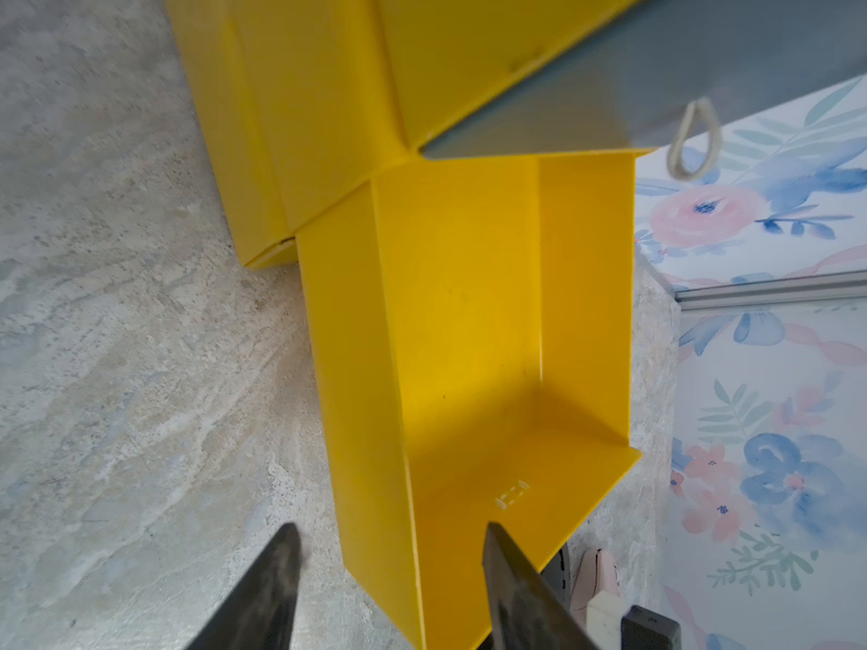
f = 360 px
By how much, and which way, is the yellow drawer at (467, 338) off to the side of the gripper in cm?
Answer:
From here, 4.4cm to the right.
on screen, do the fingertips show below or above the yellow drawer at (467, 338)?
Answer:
In the picture, the fingertips are below the yellow drawer at (467, 338).
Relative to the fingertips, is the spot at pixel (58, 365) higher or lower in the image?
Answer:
The spot at pixel (58, 365) is higher in the image.
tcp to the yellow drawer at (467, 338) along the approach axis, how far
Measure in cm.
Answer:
Around 13.1cm to go.
